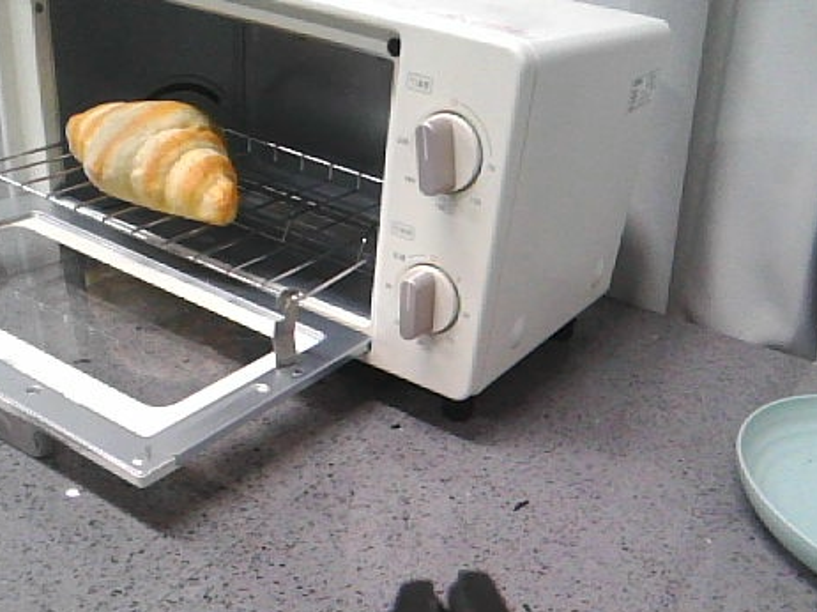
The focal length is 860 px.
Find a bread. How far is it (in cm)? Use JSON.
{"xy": [154, 154], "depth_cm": 47.7}
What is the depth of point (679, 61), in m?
0.59
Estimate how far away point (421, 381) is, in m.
0.46
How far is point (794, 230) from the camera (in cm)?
60.5
